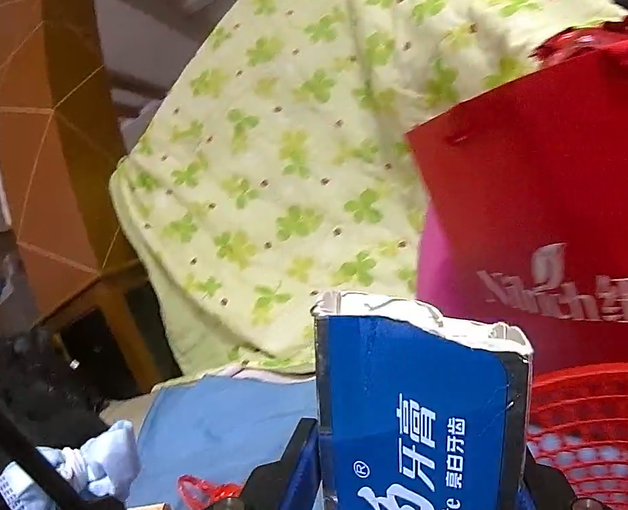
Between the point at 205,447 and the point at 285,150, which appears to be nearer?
the point at 205,447

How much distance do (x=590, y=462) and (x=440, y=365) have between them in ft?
0.710

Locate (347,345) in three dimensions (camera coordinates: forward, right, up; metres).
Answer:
(0.096, 0.008, -0.021)

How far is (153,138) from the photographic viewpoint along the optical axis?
1.295 meters

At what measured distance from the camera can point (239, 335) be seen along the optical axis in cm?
108.0

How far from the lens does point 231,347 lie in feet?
3.983

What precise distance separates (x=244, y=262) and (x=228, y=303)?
0.434ft

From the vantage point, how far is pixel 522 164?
234 millimetres

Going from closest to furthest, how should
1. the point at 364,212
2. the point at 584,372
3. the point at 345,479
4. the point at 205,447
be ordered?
1. the point at 345,479
2. the point at 584,372
3. the point at 205,447
4. the point at 364,212

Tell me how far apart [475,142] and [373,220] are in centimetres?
81.9

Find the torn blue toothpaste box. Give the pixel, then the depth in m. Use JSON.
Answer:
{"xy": [423, 470], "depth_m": 0.085}

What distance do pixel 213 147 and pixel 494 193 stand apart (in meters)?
1.081

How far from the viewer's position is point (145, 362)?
117.2cm

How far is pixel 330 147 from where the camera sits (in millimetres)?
1111

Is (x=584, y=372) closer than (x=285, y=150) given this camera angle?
Yes

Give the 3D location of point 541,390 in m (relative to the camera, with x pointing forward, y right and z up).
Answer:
(0.213, 0.134, -0.080)

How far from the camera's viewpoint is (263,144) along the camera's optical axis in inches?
46.11

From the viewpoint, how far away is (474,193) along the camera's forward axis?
293mm
